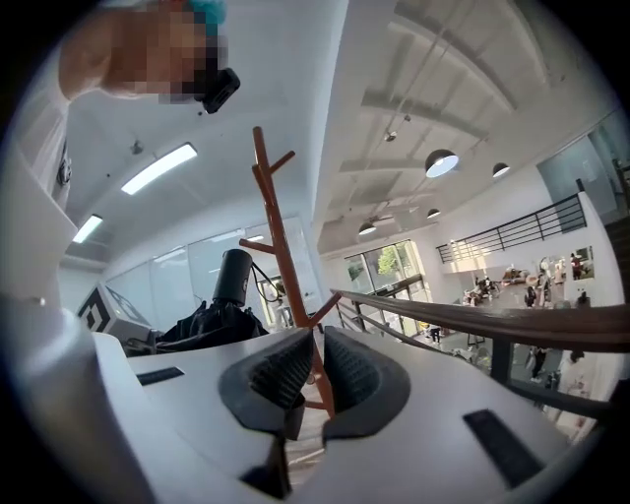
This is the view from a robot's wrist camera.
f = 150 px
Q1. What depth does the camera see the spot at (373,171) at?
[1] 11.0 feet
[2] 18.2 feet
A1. [1]

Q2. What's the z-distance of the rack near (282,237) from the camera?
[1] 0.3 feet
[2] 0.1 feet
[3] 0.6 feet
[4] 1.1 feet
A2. [4]

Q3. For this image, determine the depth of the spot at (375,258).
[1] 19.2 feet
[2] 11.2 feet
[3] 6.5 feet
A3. [1]

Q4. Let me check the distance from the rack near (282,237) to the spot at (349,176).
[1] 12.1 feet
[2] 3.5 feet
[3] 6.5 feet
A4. [1]

